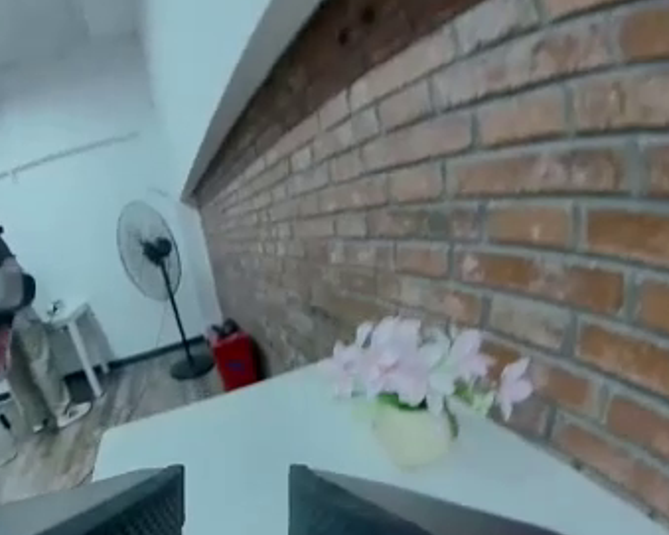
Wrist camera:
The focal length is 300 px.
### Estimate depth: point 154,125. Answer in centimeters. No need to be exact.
Point 154,125 lies at roughly 220 centimetres from the camera.

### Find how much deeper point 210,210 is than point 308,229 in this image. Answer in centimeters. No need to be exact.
How much farther point 210,210 is than point 308,229 from the camera: 113 centimetres.

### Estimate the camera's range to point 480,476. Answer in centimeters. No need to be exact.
Point 480,476 appears at a camera distance of 32 centimetres.

